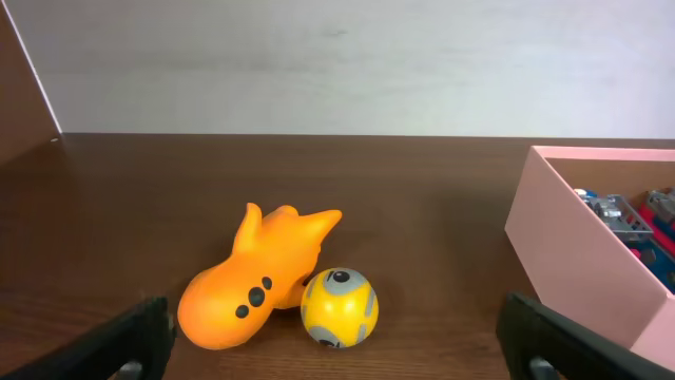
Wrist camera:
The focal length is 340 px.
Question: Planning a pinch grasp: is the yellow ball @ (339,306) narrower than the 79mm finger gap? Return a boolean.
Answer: true

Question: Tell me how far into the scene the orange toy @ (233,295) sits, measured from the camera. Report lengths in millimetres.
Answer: ~235mm

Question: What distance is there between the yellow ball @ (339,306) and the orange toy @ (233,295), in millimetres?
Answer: ~73mm

